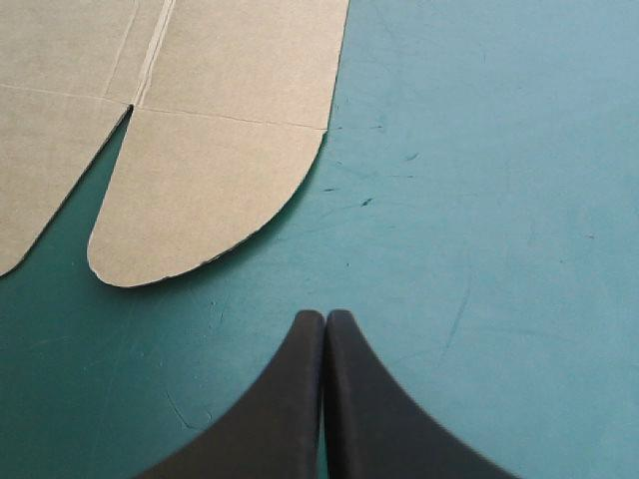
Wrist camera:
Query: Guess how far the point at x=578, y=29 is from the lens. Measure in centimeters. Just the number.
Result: 26.2
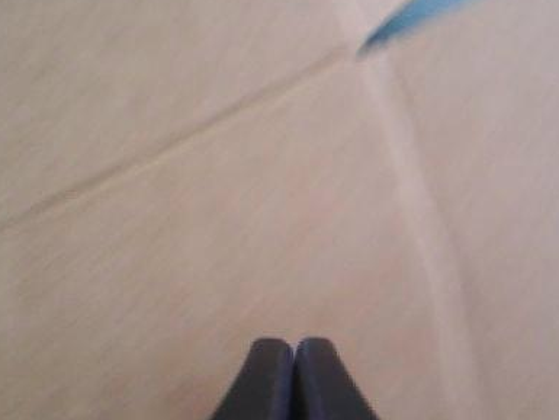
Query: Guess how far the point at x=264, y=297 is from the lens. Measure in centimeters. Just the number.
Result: 21.4
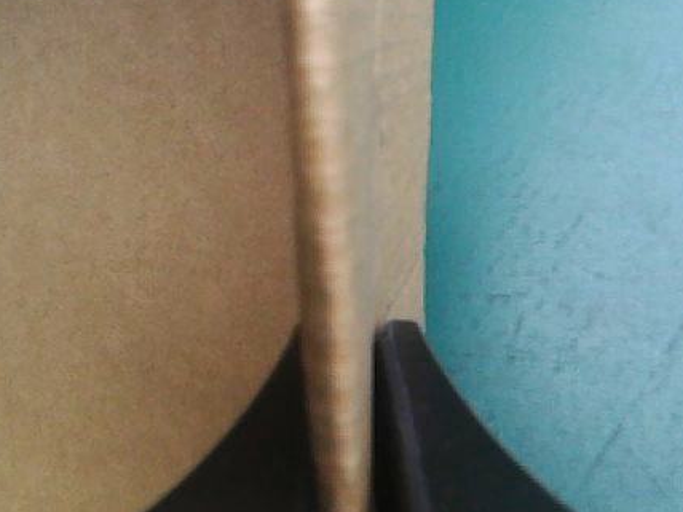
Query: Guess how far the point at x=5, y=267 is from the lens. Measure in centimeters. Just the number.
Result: 18.8
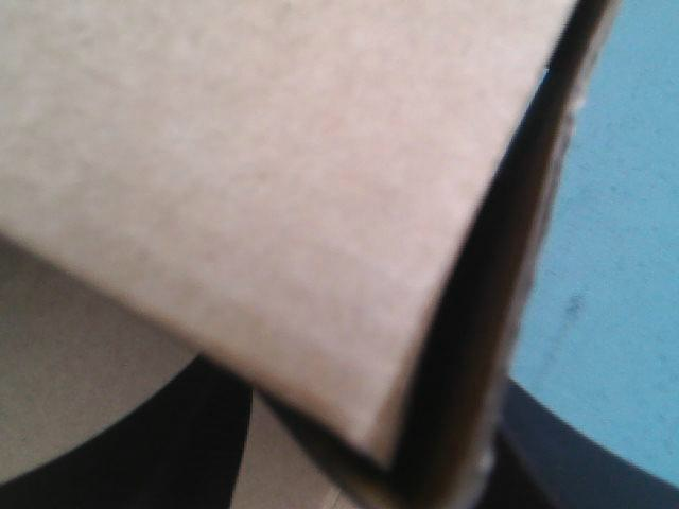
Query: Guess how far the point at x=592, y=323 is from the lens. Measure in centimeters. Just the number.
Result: 22.9
